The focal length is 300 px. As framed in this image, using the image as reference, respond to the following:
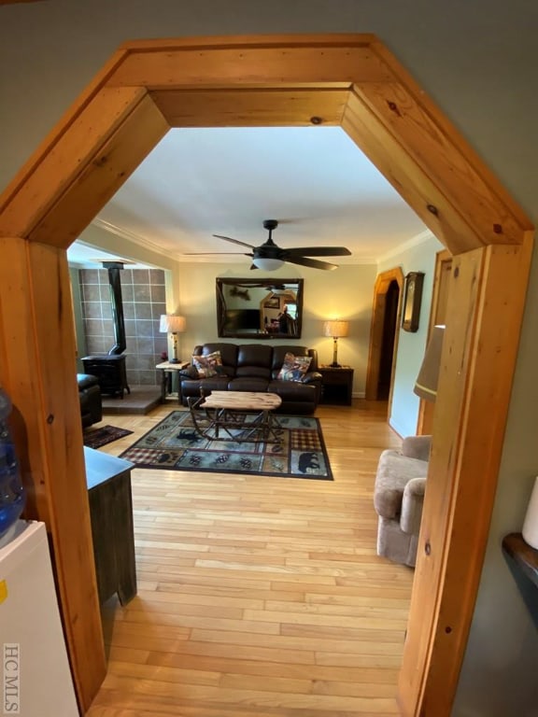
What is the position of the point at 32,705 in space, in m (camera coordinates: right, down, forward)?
(-0.70, 1.03, 0.89)

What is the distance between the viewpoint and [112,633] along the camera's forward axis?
58.5 inches

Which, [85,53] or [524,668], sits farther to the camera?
[524,668]

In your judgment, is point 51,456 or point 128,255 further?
point 128,255

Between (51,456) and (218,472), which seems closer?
(51,456)

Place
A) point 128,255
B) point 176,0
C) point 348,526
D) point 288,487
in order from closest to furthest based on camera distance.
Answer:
point 176,0 → point 348,526 → point 288,487 → point 128,255

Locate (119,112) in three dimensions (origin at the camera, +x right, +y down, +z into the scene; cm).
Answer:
(-39, -65, 79)

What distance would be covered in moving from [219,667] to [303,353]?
4.21 metres

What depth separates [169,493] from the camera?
102 inches

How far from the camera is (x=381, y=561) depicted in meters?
1.95

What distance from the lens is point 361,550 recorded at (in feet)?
6.67

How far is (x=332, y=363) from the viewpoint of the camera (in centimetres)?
531

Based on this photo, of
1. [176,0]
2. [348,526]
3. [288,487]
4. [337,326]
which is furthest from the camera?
[337,326]

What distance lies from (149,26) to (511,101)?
37.7 inches

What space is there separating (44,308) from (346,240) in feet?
12.6

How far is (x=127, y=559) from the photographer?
162 cm

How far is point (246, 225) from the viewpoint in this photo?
343cm

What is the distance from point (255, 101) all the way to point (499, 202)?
27.8 inches

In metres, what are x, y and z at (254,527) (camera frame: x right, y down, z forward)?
(-0.11, 1.24, 2.22)

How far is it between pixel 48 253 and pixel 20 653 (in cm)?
117

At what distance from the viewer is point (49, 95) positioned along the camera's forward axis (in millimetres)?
845

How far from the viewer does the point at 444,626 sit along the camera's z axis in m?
1.01

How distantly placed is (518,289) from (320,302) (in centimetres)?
468
